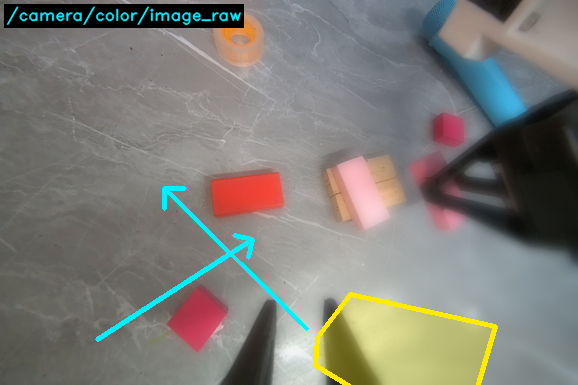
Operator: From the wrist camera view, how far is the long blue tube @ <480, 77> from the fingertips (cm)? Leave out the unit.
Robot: 34.5
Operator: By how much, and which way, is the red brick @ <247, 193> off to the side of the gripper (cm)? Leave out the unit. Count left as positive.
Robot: 4.5
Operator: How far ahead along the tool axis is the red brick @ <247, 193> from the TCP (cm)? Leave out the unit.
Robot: 10.7
